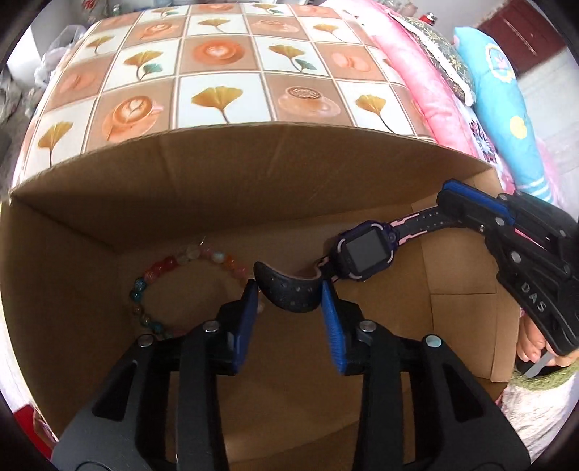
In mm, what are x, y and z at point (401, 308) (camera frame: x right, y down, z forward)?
(111, 78, 195)

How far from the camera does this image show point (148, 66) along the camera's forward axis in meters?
0.166

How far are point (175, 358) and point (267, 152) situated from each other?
8.4cm

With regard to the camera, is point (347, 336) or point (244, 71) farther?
point (244, 71)

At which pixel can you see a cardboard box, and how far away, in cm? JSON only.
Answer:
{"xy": [224, 188], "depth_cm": 9.8}

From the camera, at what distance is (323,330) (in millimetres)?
165

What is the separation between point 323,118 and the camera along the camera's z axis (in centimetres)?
21.8

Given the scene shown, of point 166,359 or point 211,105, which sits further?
point 211,105

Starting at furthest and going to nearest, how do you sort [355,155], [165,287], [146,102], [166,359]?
[146,102] → [165,287] → [355,155] → [166,359]

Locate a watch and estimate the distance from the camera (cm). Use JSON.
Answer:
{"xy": [364, 255], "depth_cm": 16.6}

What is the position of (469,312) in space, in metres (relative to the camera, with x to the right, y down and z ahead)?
(0.182, 0.083, 0.161)

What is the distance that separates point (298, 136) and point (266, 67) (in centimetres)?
21.7

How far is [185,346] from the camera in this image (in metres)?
0.064

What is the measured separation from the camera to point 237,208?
12.5 centimetres

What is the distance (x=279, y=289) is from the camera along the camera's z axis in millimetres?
112

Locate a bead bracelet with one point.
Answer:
(170, 286)

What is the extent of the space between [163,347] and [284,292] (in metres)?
0.065

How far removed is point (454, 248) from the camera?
0.178m

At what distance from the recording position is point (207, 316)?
0.459ft

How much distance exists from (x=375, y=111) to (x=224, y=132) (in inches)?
10.11
